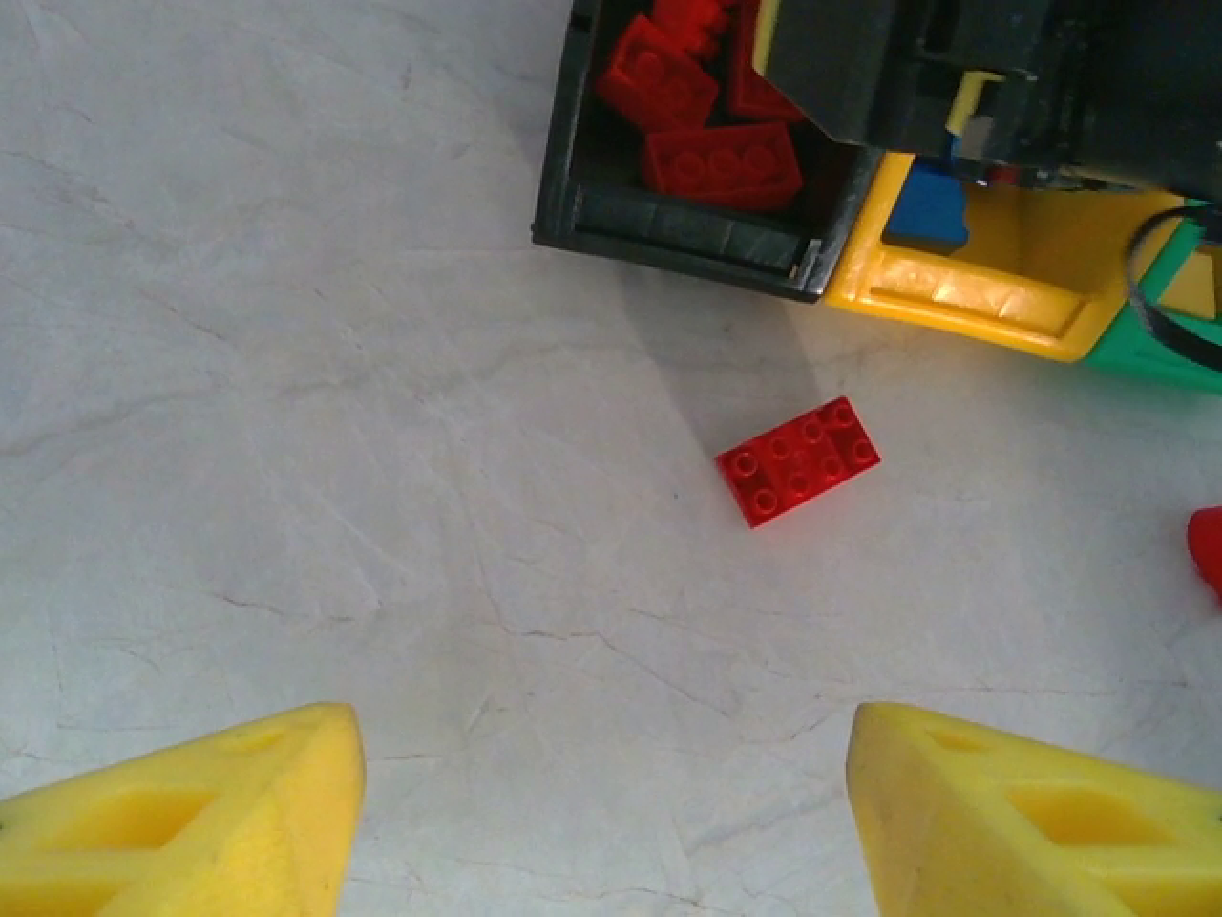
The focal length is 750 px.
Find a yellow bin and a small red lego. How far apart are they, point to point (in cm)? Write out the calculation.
Yellow bin: at (1033, 285), depth ~ 30.4 cm
Small red lego: at (745, 167), depth ~ 31.9 cm
Gap across the image ~ 12.7 cm
Depth gap = 31.9 - 30.4 = 1.5 cm
Total distance = sqrt(gap across the image**2 + depth gap**2) = sqrt(12.7**2 + 1.5**2) = 12.8 cm
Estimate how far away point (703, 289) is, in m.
0.331
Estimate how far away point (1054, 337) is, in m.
0.314
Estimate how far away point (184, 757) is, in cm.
7.5
